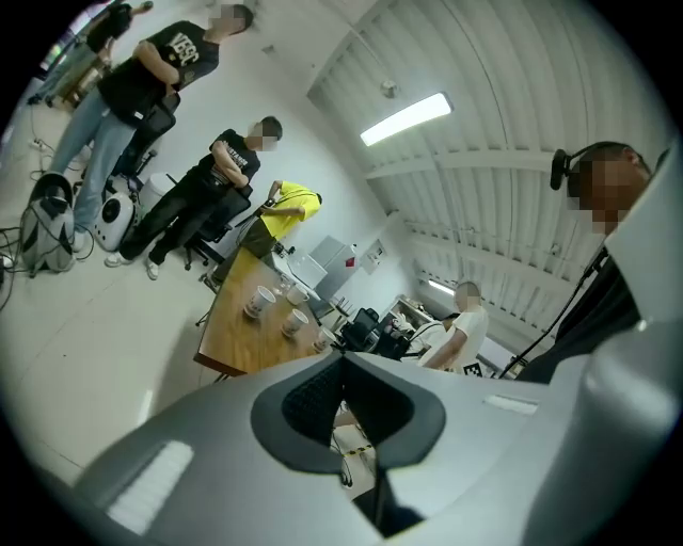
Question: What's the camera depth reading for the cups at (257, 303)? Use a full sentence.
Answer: Measured from the camera, the cups at (257, 303) are 45.5 cm away.

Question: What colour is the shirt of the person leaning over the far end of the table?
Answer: Yellow

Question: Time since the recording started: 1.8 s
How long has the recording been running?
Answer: The recording has been running for 1.8 s.

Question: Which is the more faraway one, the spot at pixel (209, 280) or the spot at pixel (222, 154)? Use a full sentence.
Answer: Of the pair the spot at pixel (209, 280) and the spot at pixel (222, 154), the one farther out is the spot at pixel (209, 280).

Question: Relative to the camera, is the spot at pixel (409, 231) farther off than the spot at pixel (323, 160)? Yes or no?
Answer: yes

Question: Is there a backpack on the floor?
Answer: Yes, at the left.

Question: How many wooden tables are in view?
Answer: Just one.

